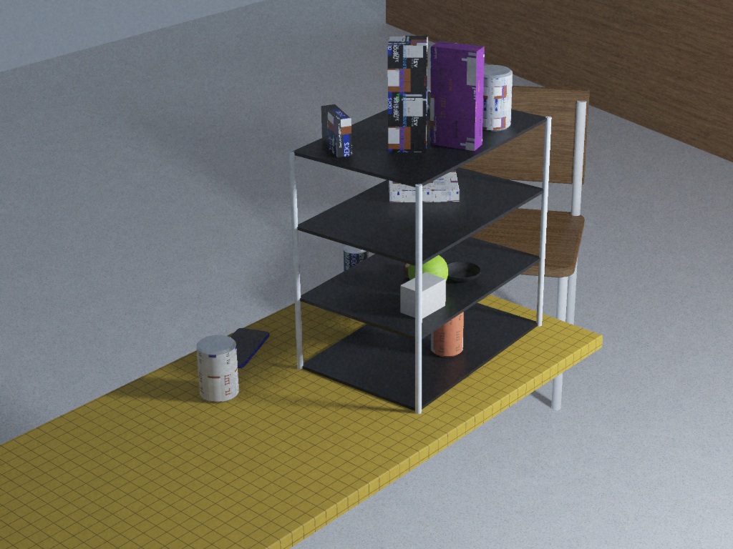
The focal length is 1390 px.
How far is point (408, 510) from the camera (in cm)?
362.2
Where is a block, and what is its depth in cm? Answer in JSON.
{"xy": [429, 295], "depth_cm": 256.8}
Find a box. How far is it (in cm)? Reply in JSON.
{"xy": [407, 94], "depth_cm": 247.0}
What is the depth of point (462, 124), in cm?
250.7
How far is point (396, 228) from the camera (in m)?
2.579
